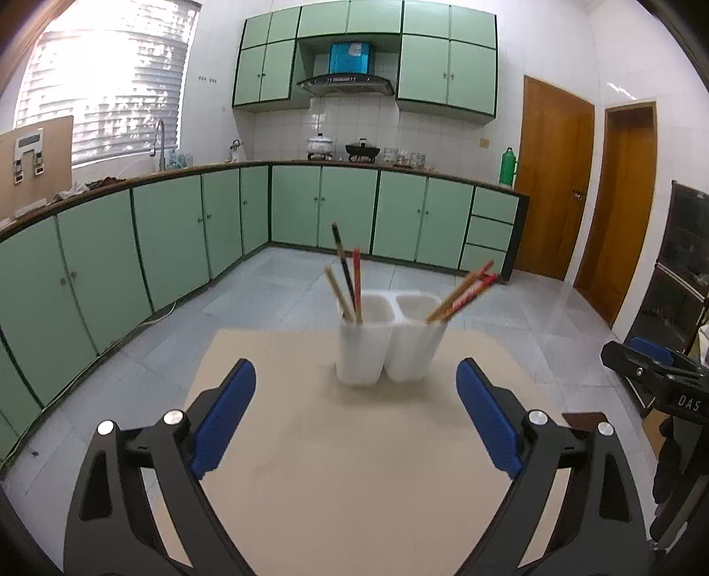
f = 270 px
<question>Is the spot at pixel (575, 266) more remote from the camera than the spot at pixel (212, 430)?</question>
<answer>yes</answer>
<question>Measure how far the spot at pixel (212, 430) and the spot at pixel (575, 266) are from each other.</question>
<answer>about 3.20m</answer>
<question>Distance between the spot at pixel (202, 191) and the spot at pixel (426, 313) please</question>
<answer>about 1.52m</answer>
<question>Which one is deeper in the image, the spot at pixel (186, 433) or the spot at pixel (426, 313)?</question>
<answer>the spot at pixel (426, 313)</answer>
